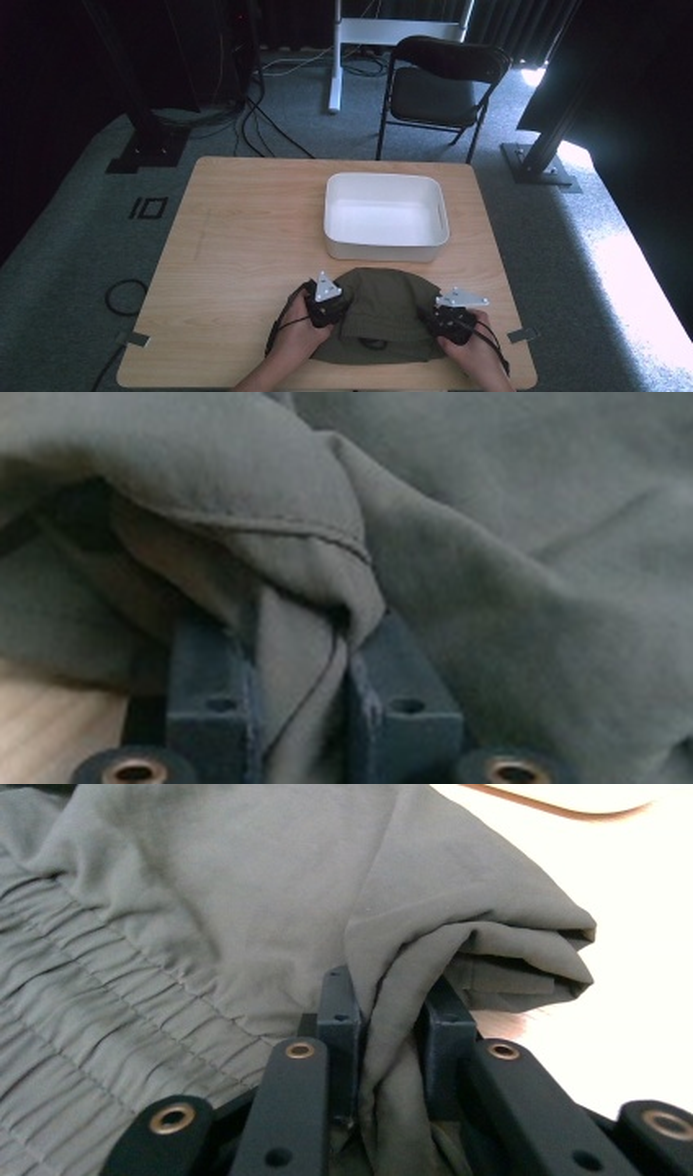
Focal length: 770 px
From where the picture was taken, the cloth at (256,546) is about nine centimetres away.
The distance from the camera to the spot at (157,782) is seven centimetres.
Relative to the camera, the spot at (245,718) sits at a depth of eight centimetres.
